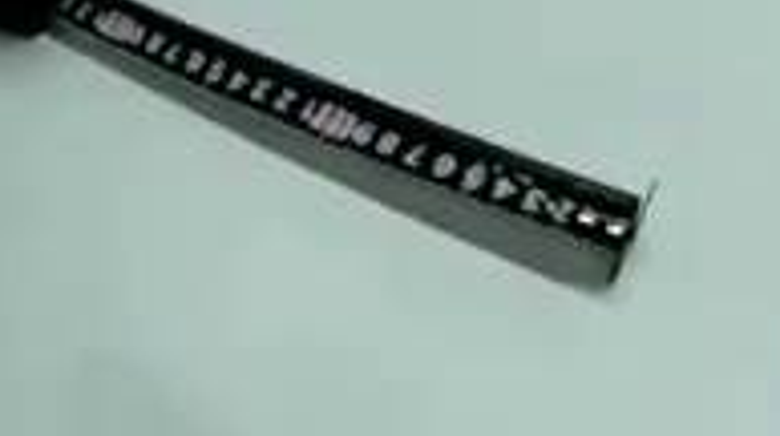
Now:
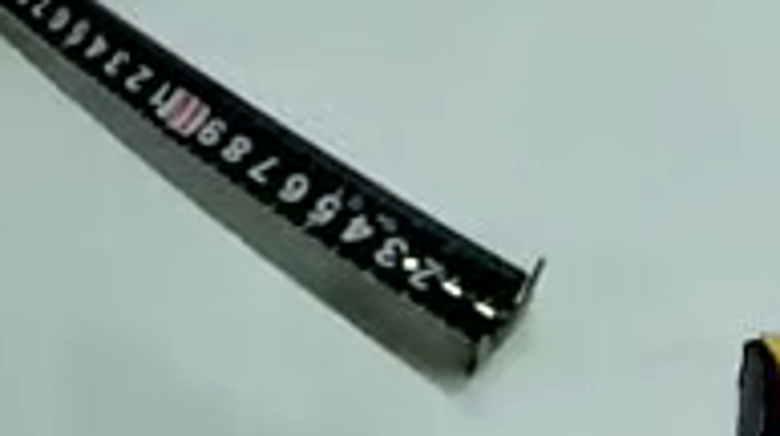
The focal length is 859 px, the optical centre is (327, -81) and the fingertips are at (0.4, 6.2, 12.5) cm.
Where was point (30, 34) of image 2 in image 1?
[167, 76]
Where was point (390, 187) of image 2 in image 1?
[521, 153]
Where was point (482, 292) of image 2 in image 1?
[612, 216]
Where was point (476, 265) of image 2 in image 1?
[601, 198]
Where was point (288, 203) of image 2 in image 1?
[443, 178]
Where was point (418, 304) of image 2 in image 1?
[567, 233]
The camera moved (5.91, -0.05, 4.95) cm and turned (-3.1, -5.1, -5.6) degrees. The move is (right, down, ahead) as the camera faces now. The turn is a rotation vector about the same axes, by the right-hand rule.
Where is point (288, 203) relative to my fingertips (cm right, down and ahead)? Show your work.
Same point in image 1: (443, 178)
Lens distortion: small
With the camera's turn undone = (443, 178) rotated by (3.1, 5.1, 5.6) degrees = (496, 145)
Shift in x = 496 − 288 = 208 px
Pixels from centre = 496 − 327 = 169 px
Depth = (focal length × move right − pixels from centre × move ahead) / shift = (859 × 5.91 − 169 × 4.95) / 208 = (5076.69 − 836.55) / 208 = 4240.14 / 208 = 20.4 cm
Right of the camera ≈ -1.0 cm
Down from the camera ≈ 7.0 cm
From the fingertips = (right, down, depth) − fingertips = (-1.0, 7.0, 20.4) − (0.4, 6.2, 12.5) = (-1.4, 0.8, 7.9) cm
Is that point where the fingertips would close? no
